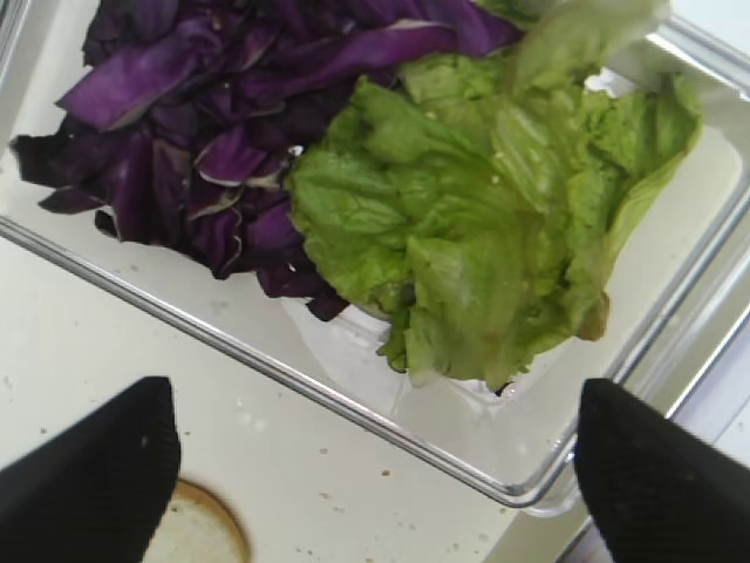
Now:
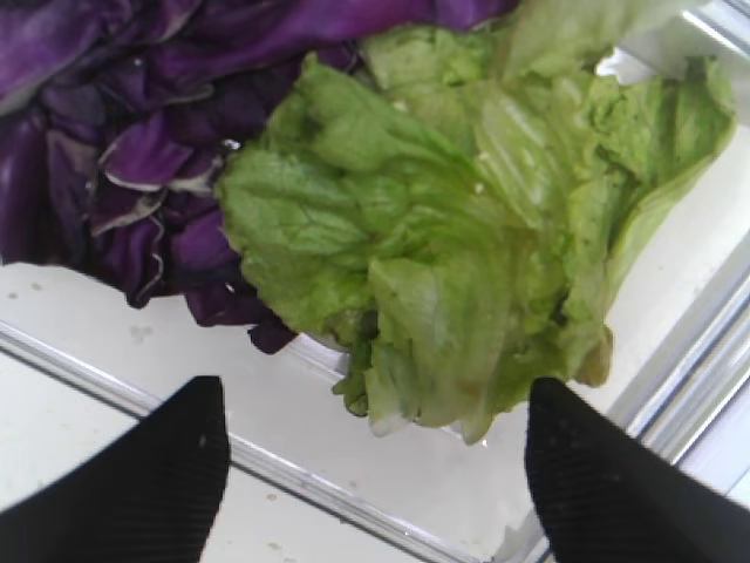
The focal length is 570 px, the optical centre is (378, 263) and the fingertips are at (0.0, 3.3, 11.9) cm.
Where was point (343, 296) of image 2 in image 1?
[386, 270]
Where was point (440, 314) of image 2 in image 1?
[465, 279]
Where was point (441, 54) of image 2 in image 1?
[462, 75]
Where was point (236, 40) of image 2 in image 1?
[302, 68]
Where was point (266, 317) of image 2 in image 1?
[322, 290]
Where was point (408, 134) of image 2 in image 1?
[438, 135]
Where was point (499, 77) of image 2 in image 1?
[509, 92]
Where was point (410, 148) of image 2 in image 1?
[440, 145]
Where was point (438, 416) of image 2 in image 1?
[466, 367]
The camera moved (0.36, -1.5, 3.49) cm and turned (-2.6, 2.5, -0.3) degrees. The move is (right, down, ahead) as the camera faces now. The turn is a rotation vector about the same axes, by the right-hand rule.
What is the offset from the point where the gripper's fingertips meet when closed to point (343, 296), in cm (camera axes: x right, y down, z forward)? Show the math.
Match in image 1: (386, 270)
Lens distortion: small
Corrected for the turn = (386, 270) rotated by (2.6, -2.5, 0.3) degrees = (361, 244)
Shift in y = 244 − 296 = -52 px
Pixels from centre = 244 − 263 = -19 px
Depth = (focal length × move down − pixels from centre × move ahead) / shift = (570 × (-1.5) − (-19) × 3.49) / (-52) = (-855 − (-66.31)) / (-52) = -788.69 / (-52) = 15.2 cm
Right of the camera = (x − centre x) × depth / focal length = (343 − 378) × 15.2 / 570 = -0.9 cm
Down from the camera = (y − centre y) × depth / focal length = (296 − 263) × 15.2 / 570 = 0.9 cm
From the fingertips = (right, down, depth) − fingertips = (-0.9, 0.9, 15.2) − (0.0, 3.3, 11.9) = (-0.9, -2.4, 3.3) cm
Would the fingertips close on that exact spot? no
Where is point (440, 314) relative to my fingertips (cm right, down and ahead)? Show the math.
Match in image 1: (465, 279)
Lens distortion: small
Corrected for the turn = (465, 279) rotated by (2.6, -2.5, 0.3) degrees = (440, 253)
Shift in y = 253 − 314 = -61 px
Pixels from centre = 253 − 263 = -10 px
Depth = (focal length × move down − pixels from centre × move ahead) / shift = (570 × (-1.5) − (-10) × 3.49) / (-61) = (-855 − (-34.9)) / (-61) = -820.1 / (-61) = 13.4 cm
Right of the camera = (x − centre x) × depth / focal length = (440 − 378) × 13.4 / 570 = 1.5 cm
Down from the camera = (y − centre y) × depth / focal length = (314 − 263) × 13.4 / 570 = 1.2 cm
From the fingertips = (right, down, depth) − fingertips = (1.5, 1.2, 13.4) − (0.0, 3.3, 11.9) = (1.5, -2.1, 1.5) cm
Would the fingertips close on that exact spot? no
